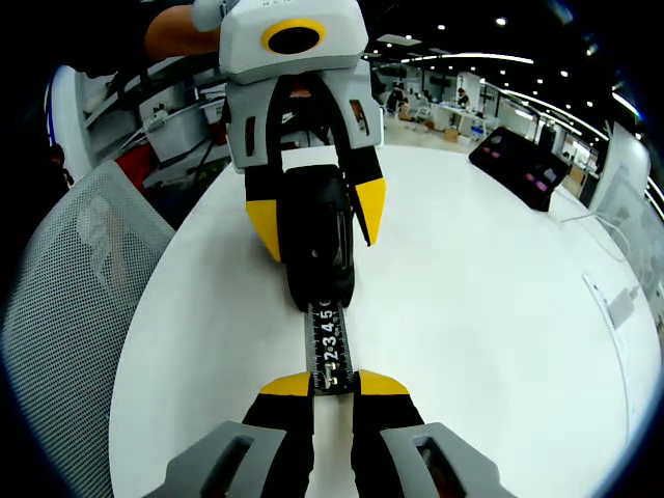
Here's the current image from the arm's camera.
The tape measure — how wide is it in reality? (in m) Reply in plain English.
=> 0.026 m wide.
